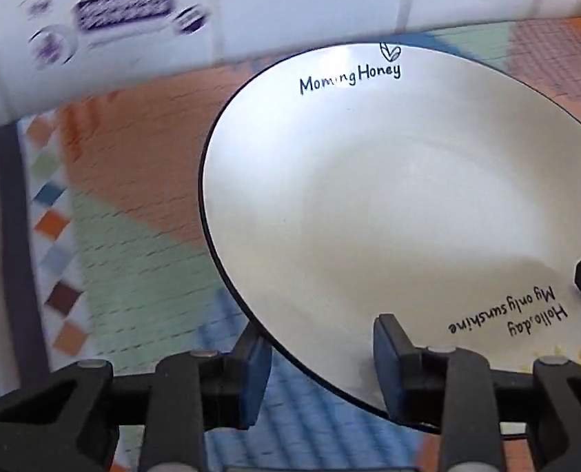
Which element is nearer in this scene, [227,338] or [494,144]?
[494,144]

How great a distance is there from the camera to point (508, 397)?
8.8 centimetres

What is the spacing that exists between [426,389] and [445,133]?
136 mm

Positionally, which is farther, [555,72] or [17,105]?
[555,72]

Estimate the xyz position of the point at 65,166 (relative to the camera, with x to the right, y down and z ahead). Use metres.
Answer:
(-0.147, -0.044, 0.306)

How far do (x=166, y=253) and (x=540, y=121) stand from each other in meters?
0.208

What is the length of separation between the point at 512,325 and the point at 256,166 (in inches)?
4.31

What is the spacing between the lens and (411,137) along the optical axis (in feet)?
0.669

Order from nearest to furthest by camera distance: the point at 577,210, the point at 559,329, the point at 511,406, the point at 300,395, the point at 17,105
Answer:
the point at 511,406 → the point at 559,329 → the point at 577,210 → the point at 300,395 → the point at 17,105

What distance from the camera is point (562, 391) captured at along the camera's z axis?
0.077 meters

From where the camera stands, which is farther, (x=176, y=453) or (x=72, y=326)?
(x=72, y=326)

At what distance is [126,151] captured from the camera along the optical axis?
0.316m

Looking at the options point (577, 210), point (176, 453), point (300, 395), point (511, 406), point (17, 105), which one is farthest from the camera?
point (17, 105)

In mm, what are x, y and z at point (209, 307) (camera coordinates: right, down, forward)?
(-44, 38, 268)

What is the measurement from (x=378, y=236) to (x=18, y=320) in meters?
0.208

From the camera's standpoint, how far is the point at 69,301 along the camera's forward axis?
0.864 ft

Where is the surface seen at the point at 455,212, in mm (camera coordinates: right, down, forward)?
(65, -9, 192)

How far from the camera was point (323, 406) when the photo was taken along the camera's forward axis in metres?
0.244

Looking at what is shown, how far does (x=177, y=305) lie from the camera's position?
0.879 feet

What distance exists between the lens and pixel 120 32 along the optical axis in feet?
0.924

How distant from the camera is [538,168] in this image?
7.89 inches

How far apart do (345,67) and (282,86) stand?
0.032 m
